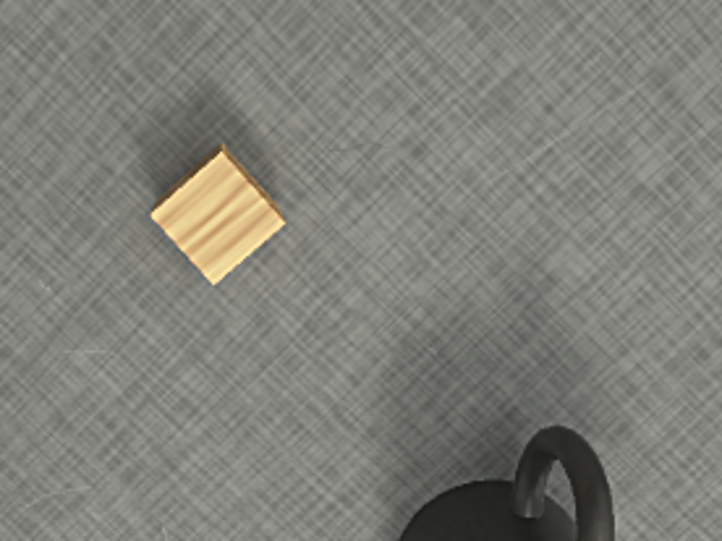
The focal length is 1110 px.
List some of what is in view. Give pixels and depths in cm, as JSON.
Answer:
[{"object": "block", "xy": [218, 213], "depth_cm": 33.2}]

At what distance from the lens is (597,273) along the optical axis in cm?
38.1

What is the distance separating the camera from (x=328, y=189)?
0.364 metres

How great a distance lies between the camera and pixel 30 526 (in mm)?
376

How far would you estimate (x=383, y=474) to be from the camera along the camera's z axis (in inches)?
15.25

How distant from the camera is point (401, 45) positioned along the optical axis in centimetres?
35.7
